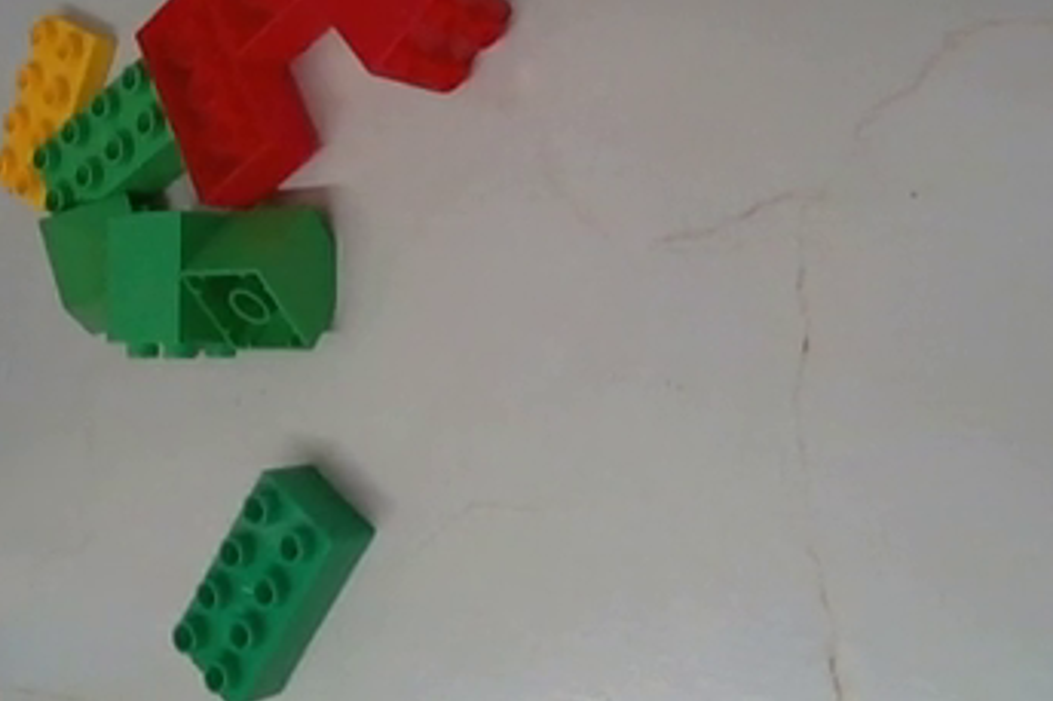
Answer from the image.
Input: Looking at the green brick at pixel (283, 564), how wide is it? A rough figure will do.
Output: approximately 36 mm
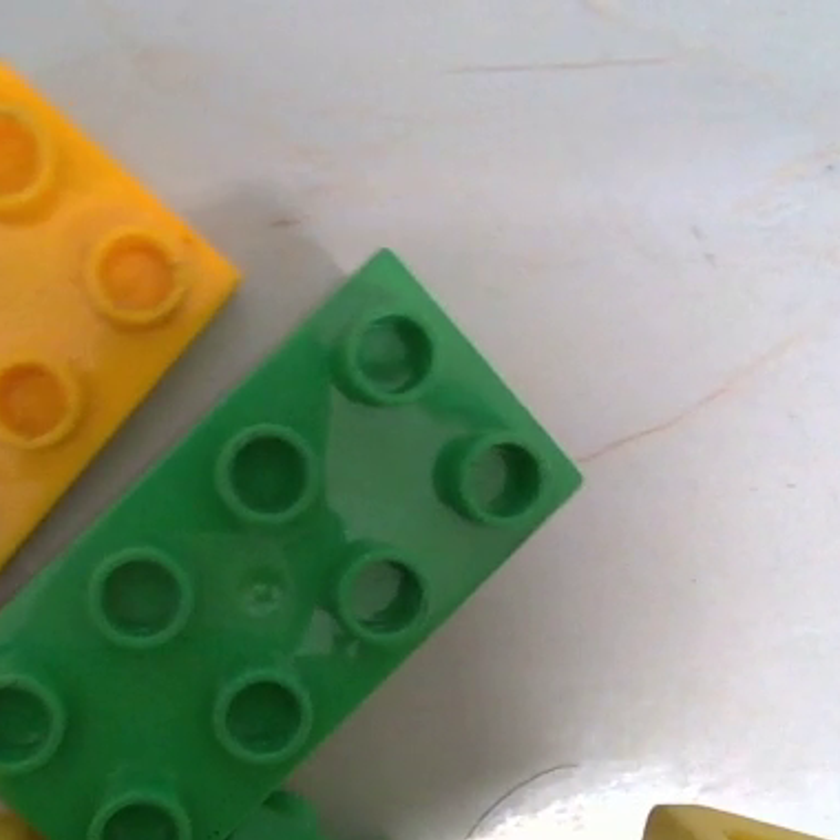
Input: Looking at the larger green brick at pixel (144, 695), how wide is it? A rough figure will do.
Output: approximately 31 mm
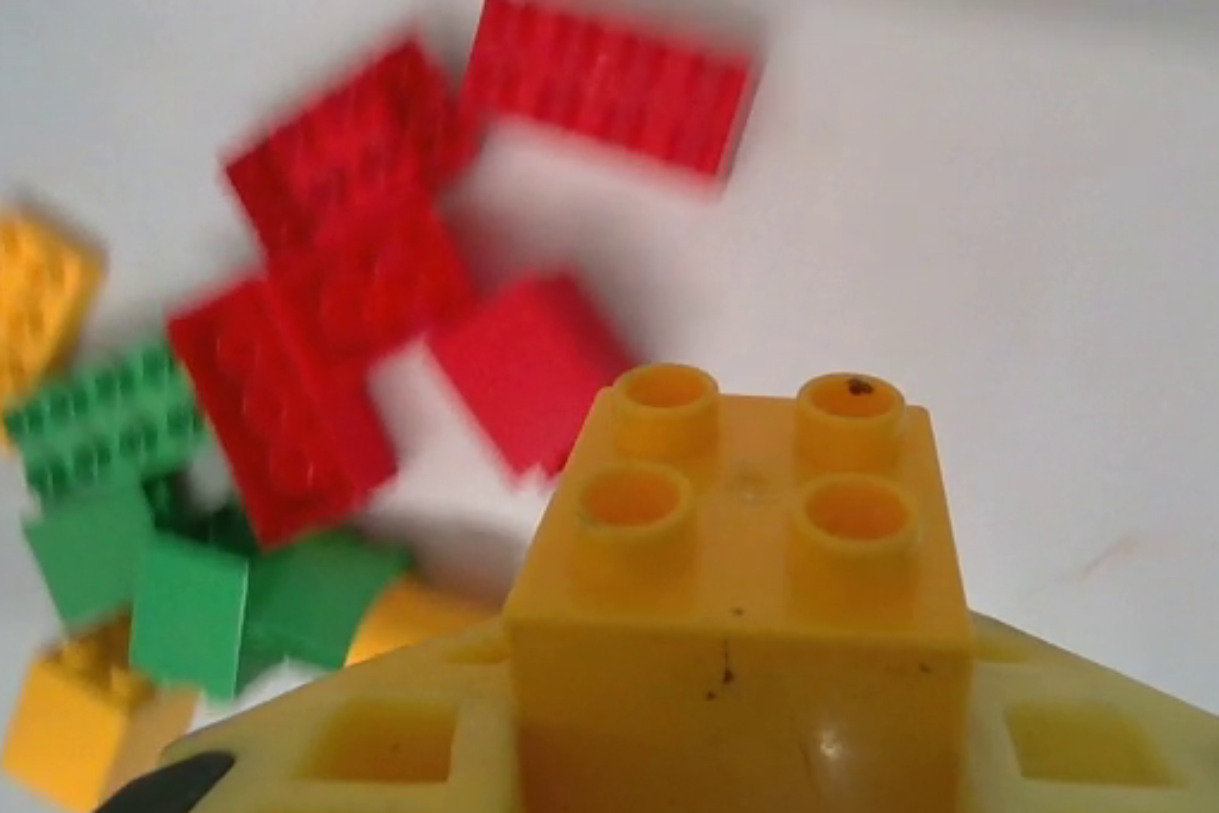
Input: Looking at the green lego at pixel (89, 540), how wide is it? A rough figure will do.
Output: approximately 29 mm
